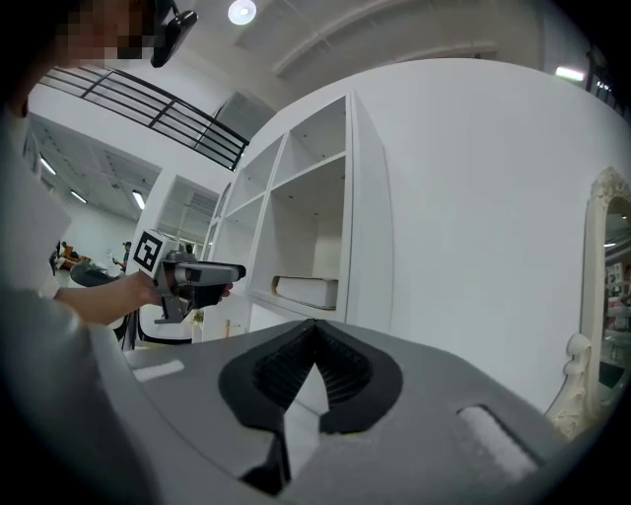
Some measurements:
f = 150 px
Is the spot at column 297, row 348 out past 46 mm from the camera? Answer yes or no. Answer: Yes
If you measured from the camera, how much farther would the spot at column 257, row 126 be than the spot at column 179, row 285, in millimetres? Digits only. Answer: 2692
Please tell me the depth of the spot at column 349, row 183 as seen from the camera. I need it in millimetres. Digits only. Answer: 236
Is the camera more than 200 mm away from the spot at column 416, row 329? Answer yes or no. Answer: Yes
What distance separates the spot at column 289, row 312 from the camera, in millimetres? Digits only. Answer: 253
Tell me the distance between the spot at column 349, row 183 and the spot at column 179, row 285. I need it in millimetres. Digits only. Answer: 325
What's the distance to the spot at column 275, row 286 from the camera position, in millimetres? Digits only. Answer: 316
